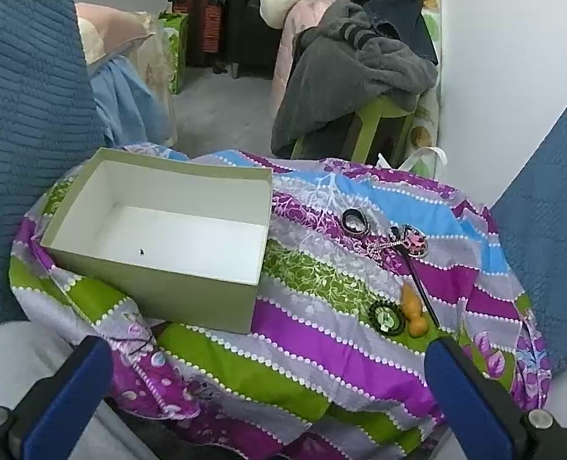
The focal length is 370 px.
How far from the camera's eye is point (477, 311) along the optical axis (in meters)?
0.486

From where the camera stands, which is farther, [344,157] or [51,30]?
[344,157]

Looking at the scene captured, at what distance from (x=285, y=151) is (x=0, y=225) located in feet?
3.179

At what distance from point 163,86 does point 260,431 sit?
88.9cm

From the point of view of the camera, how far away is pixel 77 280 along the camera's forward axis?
0.334 m

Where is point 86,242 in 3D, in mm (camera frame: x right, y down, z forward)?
(-254, 16, 429)

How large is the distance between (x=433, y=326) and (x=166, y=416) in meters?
0.352

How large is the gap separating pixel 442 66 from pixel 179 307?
42.09 inches

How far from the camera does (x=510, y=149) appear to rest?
2.265 feet

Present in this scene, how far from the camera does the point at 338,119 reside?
3.282ft

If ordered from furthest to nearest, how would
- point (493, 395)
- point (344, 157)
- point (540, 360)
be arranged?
point (344, 157) > point (540, 360) > point (493, 395)

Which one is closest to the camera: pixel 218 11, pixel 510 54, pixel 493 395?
pixel 493 395

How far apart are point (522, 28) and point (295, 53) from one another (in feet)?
2.189

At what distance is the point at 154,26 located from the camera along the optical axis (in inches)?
32.14

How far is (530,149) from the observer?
0.618 metres

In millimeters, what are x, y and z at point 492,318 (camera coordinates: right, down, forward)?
(306, 128, 468)

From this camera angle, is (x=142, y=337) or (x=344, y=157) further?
(x=344, y=157)

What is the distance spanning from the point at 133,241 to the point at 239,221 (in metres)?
0.152

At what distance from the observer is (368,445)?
1.499 ft

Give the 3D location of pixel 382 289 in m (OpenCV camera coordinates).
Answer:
(0.140, 0.084, 0.505)

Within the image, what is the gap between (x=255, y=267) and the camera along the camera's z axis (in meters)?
0.487

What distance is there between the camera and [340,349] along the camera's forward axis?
42.3 centimetres
